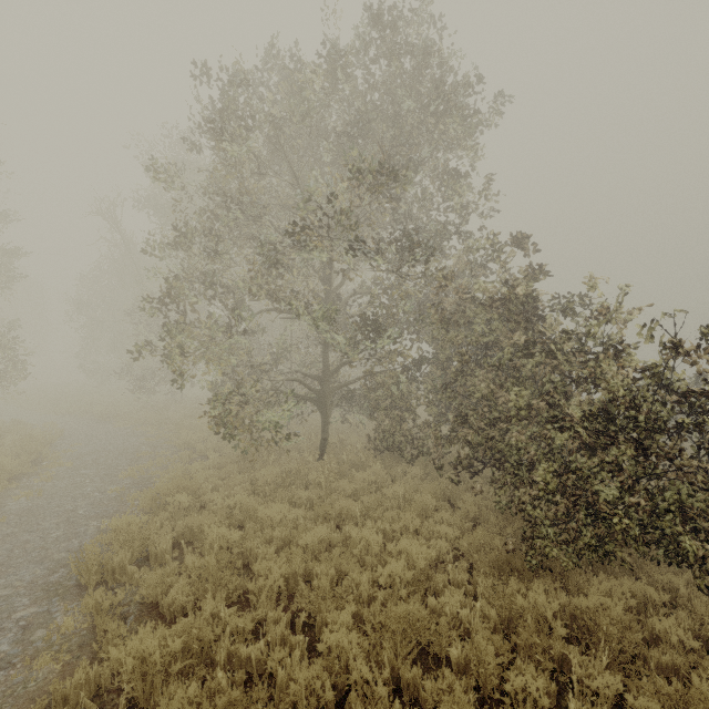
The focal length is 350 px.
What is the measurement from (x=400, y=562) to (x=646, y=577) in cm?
386

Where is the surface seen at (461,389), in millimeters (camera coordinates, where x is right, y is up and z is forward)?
(2688, -877, 8914)

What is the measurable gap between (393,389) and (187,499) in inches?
236

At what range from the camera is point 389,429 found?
424 inches

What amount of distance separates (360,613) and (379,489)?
4.61 meters

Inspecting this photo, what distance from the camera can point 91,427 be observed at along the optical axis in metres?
16.7

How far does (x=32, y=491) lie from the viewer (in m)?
8.87

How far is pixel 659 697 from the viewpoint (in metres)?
3.69

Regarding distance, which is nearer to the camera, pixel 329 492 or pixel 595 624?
pixel 595 624

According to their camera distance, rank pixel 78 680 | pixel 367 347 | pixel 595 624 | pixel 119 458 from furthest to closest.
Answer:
pixel 119 458 → pixel 367 347 → pixel 595 624 → pixel 78 680

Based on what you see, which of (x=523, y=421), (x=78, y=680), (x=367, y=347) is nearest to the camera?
(x=78, y=680)

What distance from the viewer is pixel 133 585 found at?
545cm

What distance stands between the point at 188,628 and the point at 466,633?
3.46 m

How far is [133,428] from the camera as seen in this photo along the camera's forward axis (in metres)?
16.7

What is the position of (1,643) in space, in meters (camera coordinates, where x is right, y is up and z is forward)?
(-4.33, -3.54, 4.35)

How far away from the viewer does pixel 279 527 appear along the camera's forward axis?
23.1ft

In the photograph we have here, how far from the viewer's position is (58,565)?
5938mm

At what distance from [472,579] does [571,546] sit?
1625 millimetres

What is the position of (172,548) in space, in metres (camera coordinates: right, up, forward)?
(-3.36, -3.59, 6.54)

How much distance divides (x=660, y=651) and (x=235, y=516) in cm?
702

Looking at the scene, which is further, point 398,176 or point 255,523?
point 255,523
